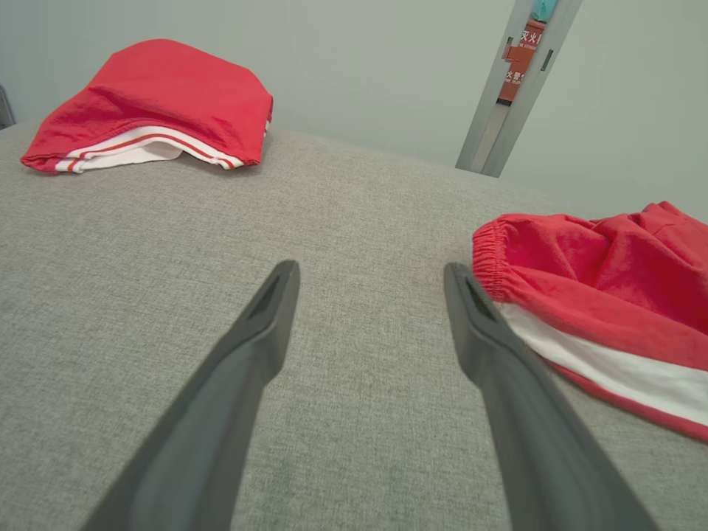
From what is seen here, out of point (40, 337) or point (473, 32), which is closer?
point (40, 337)

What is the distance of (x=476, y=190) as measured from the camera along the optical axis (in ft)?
1.25

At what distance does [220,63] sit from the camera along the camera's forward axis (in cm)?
39.1

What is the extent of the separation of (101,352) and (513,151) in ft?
2.43

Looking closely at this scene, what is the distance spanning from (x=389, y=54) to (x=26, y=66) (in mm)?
717

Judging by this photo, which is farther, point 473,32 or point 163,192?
point 473,32

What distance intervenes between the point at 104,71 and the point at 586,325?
46.0 cm

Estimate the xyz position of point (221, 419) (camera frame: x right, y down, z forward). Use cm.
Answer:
(-2.3, 2.7, 6.4)

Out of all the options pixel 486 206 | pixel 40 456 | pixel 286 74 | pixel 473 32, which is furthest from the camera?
pixel 286 74

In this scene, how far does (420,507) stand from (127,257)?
21.1 centimetres

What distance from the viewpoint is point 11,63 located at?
676mm

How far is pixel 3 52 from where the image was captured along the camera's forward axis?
26.17 inches

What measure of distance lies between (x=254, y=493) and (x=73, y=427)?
8.3cm

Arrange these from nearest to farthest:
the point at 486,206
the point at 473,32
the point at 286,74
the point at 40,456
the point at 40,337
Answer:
the point at 40,456 → the point at 40,337 → the point at 486,206 → the point at 473,32 → the point at 286,74

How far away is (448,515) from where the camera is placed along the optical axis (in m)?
0.15

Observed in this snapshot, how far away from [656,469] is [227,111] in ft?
1.27

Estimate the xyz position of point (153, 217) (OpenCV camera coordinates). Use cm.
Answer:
(-14.0, -3.4, 25.1)

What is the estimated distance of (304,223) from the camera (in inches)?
10.75

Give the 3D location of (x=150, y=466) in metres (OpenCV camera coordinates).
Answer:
(-0.031, 0.030, 0.055)

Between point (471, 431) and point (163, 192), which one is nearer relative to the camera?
point (471, 431)

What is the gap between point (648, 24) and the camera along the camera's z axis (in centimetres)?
55.0

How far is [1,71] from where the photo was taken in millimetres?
688

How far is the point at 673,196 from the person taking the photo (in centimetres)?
73.4
